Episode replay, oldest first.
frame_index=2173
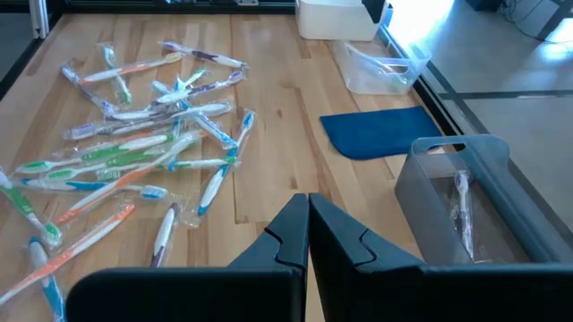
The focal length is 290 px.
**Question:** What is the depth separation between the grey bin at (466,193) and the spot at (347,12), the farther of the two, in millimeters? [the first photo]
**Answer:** About 214 millimetres further away.

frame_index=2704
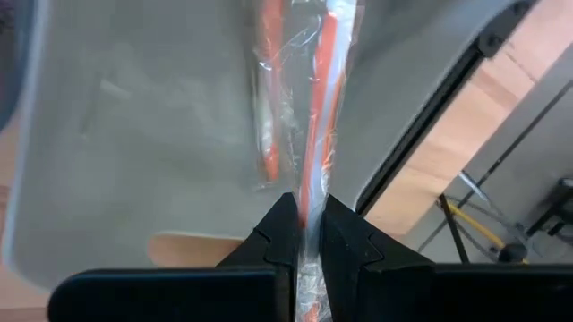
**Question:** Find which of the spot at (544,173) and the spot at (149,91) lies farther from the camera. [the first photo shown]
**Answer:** Looks like the spot at (544,173).

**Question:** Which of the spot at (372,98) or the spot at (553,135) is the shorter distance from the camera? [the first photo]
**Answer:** The spot at (372,98), by the look of it.

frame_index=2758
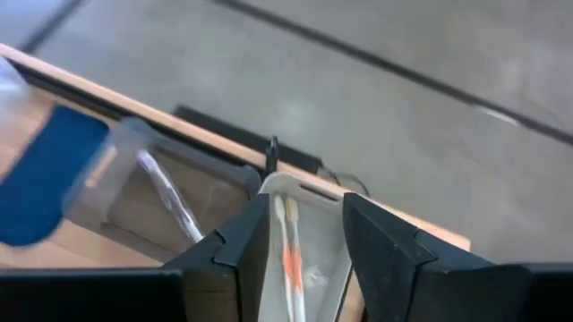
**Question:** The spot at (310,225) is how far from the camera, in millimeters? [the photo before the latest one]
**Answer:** 91 millimetres, roughly.

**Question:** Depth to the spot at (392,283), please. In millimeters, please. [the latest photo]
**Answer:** About 71 millimetres from the camera.

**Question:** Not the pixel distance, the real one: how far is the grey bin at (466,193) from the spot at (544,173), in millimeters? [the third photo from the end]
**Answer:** They're about 1685 millimetres apart.

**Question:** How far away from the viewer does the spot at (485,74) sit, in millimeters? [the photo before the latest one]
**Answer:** The camera is 231 millimetres from the spot at (485,74).

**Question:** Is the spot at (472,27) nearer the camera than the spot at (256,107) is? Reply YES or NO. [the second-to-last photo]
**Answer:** YES

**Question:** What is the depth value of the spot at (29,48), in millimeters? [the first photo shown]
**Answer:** Depth: 556 millimetres.

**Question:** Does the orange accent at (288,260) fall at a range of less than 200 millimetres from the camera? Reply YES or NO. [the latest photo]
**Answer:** NO

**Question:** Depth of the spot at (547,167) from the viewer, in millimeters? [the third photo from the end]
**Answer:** About 1623 millimetres.

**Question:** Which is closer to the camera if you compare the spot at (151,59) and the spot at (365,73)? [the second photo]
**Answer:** The spot at (151,59) is in front.

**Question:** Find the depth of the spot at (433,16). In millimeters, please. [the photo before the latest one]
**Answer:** I'd estimate 141 millimetres.

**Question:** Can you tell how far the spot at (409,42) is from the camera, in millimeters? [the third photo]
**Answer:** Roughly 1727 millimetres.

